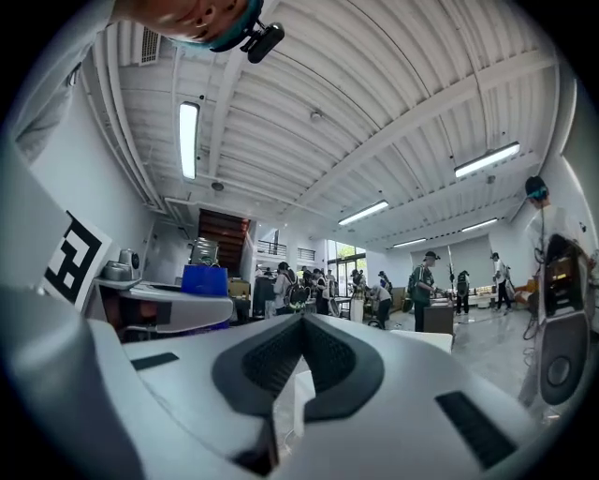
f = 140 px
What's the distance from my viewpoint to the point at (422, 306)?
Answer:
1.96 m, roughly.
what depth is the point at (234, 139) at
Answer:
1.55 m from the camera.
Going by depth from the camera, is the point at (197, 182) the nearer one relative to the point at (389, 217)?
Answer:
Yes
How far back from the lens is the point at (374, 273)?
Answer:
Approximately 5.75 m.
